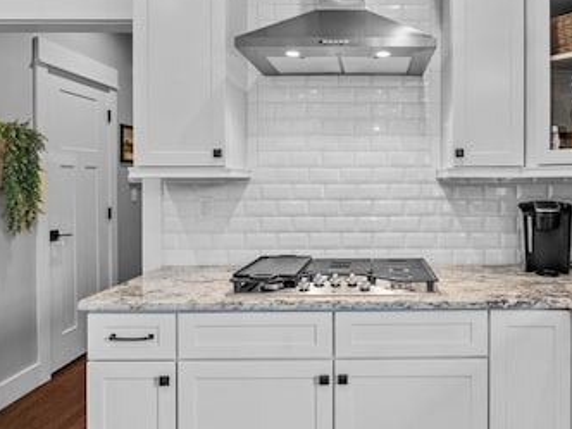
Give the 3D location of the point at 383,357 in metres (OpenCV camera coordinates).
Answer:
(0.35, 0.50, 2.05)

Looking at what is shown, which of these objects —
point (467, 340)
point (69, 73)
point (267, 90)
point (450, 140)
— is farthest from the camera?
point (69, 73)

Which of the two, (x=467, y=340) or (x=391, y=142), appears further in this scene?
(x=391, y=142)

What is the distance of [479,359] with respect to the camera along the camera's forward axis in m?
2.00

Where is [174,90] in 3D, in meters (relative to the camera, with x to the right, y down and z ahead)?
(-0.44, -0.51, 2.52)

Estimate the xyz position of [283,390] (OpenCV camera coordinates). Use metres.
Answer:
(0.00, 0.61, 2.11)

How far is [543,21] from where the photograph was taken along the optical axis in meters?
2.18

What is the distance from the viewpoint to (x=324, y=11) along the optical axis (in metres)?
2.38

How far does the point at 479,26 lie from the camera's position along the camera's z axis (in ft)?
7.58

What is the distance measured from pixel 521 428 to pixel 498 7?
163 cm

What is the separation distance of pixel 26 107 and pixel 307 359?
2677 millimetres

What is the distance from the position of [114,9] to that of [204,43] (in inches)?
27.7

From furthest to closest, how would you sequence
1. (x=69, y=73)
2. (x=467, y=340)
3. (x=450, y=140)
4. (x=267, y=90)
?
(x=69, y=73)
(x=267, y=90)
(x=450, y=140)
(x=467, y=340)

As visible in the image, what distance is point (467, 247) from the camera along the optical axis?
274 cm

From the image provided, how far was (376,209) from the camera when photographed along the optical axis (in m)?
2.82

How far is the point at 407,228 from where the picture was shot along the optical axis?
2.79 metres

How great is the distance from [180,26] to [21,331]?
2349mm

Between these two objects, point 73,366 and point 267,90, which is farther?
point 73,366

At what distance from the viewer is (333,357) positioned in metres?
2.08

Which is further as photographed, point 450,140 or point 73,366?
point 73,366

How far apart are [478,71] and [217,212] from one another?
1.39 metres

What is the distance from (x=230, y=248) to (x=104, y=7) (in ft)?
4.25

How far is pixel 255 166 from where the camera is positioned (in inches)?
114
